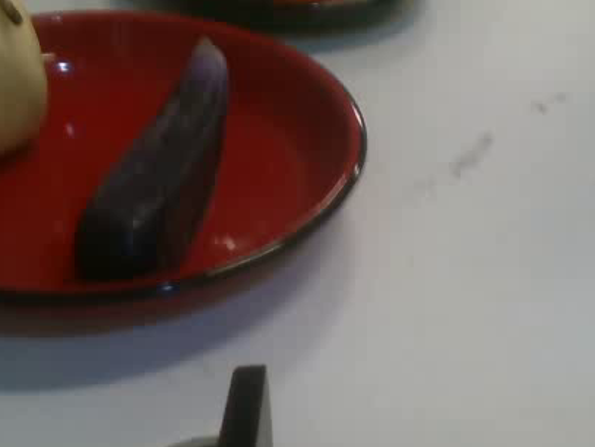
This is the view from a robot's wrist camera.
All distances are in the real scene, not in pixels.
Quick check: how far is the point at [179, 180] from the point at [334, 270]? Round it. Say it as you would aloud.

three inches

distance from camera to the red plate near [297, 159]? Round it. Say it as you would aloud.

seventeen inches

For this image, determine the depth of the point at [334, 270]. Round it. Say it as you would aloud.

fifteen inches

Does the point at [179, 180] lie farther from the camera than the point at [224, 190]?

no

How far away from the viewer does the point at [434, 276] sit? Round it. Say it as you would aloud.

fifteen inches

